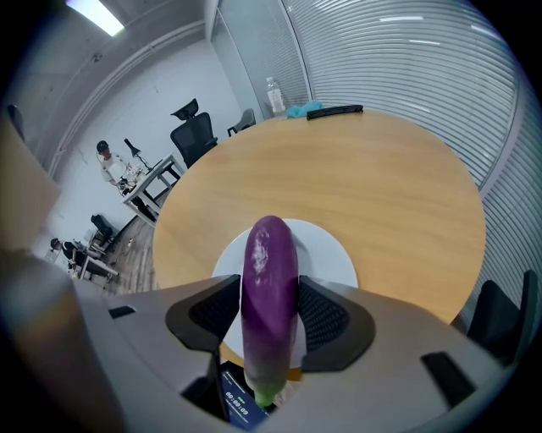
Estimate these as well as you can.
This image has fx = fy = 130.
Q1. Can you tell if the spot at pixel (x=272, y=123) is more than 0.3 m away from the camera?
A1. Yep

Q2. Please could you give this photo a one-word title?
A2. Eggplant

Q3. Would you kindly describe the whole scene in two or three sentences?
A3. A gripper with dark pads holds a purple eggplant above a white plate on a round wooden table. A clear bottle, something blue and a long black object sit at the far edge of the table. Behind it is an office-like room with blinds, a black chair, and desks to the left.

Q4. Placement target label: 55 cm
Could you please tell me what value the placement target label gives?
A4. The placement target label gives 55 cm.

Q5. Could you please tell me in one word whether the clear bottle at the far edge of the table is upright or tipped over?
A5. Upright

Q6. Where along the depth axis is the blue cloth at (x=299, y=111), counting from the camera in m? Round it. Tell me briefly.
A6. Maybe 0.53 m.

